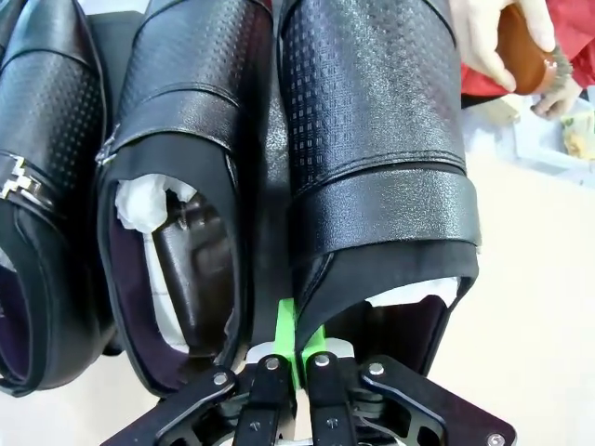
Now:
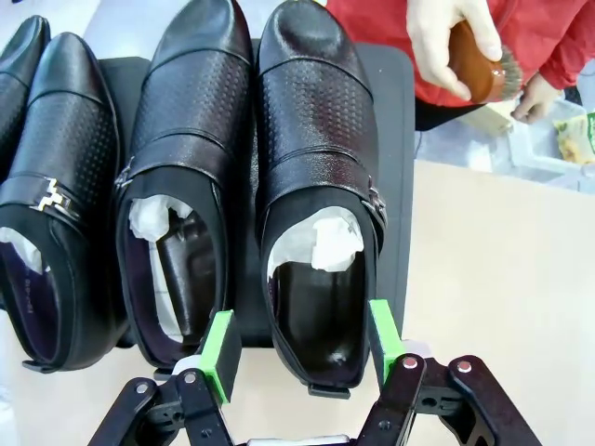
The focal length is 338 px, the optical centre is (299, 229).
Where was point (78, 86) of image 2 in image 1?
[60, 44]
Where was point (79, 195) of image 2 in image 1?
[53, 177]
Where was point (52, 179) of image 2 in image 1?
[19, 158]
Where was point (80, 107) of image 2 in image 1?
[60, 68]
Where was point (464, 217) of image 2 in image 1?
[492, 213]
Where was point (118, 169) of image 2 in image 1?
[103, 144]
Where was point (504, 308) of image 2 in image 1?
[526, 312]
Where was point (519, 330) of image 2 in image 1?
[539, 336]
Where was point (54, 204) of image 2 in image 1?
[20, 190]
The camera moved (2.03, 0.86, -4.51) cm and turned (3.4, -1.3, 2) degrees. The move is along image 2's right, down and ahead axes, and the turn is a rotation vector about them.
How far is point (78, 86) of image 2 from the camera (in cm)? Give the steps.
Same point in image 1: (60, 44)
Lens distortion: too large to triangulate
Depth ≈ 20.4 cm
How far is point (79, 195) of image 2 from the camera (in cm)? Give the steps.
Same point in image 1: (53, 177)
Lens distortion: too large to triangulate
Depth ≈ 19.2 cm
